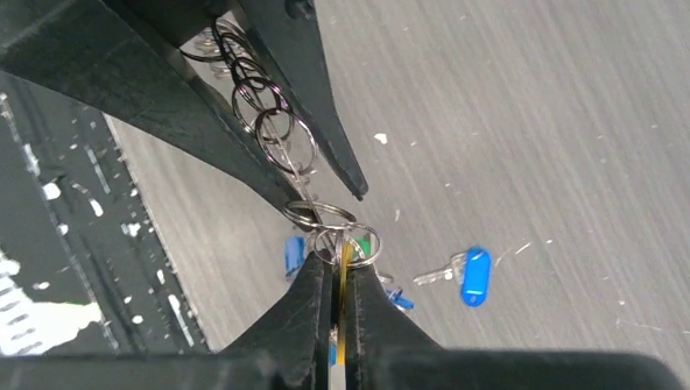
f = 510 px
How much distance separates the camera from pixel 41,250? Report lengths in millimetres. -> Maybe 365mm.
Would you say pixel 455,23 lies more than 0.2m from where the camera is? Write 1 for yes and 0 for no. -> 1
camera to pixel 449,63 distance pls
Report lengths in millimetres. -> Pixel 449,63 sits about 433mm away.
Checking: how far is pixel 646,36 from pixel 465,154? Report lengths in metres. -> I'd say 0.22m.
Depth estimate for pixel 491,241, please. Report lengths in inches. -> It's about 17in away.
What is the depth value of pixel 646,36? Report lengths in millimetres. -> Its depth is about 467mm.
